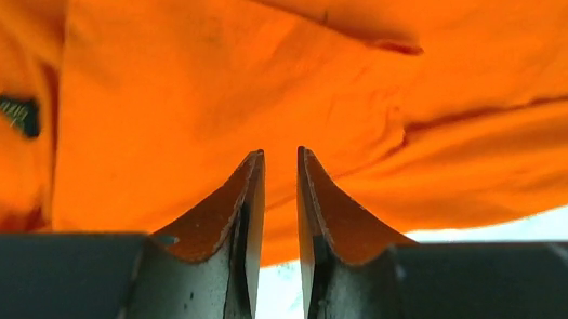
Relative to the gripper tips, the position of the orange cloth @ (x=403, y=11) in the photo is higher.
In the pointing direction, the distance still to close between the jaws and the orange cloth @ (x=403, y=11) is 90 mm.
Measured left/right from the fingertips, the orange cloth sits 62 mm right.
